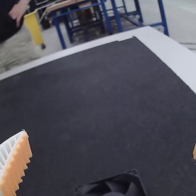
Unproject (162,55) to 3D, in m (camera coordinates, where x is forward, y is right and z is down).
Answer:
(0.695, 0.205, -0.138)

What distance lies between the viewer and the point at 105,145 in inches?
15.89

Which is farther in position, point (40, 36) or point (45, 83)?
point (40, 36)

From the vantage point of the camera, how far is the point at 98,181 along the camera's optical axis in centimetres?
30.2

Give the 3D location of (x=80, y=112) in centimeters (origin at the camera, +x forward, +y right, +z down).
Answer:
(53.1, -4.2, 3.3)

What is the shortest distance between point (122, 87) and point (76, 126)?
171mm

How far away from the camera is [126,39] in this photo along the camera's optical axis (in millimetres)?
950

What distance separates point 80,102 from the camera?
0.571m

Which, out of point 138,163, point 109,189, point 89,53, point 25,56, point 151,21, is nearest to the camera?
point 109,189

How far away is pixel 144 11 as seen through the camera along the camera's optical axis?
206.93 inches

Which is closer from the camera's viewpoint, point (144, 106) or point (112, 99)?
point (144, 106)

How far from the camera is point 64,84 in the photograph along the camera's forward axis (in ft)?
2.300

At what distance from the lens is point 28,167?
40.2cm

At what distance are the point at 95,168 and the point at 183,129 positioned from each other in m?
0.170

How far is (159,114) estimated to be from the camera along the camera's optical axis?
1.433 ft

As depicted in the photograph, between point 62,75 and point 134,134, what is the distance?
43.9 cm

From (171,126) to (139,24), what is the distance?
138.94 inches
